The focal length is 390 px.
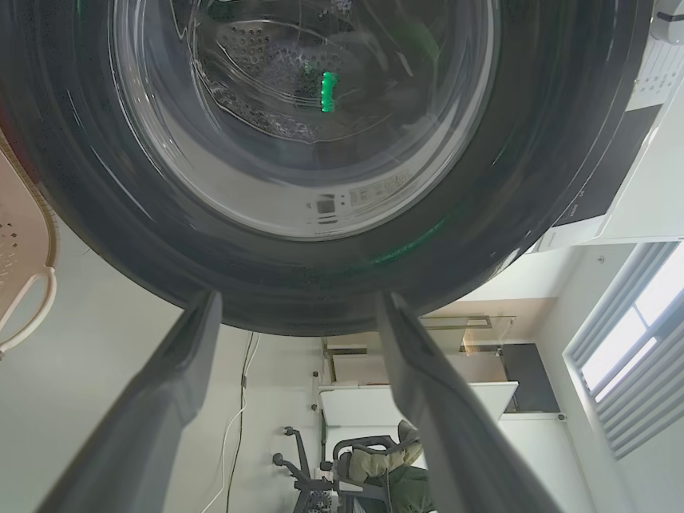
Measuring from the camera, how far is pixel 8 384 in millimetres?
502

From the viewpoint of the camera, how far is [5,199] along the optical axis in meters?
0.37

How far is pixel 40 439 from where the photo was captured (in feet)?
1.78

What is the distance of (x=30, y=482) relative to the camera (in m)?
0.51

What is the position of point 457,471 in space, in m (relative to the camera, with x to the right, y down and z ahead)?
(0.018, 0.033, 0.060)

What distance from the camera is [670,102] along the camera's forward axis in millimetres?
352

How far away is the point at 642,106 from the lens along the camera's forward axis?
353 millimetres

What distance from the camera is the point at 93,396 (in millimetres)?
682

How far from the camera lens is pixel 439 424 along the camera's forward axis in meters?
0.07

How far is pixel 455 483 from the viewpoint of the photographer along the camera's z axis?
0.06m
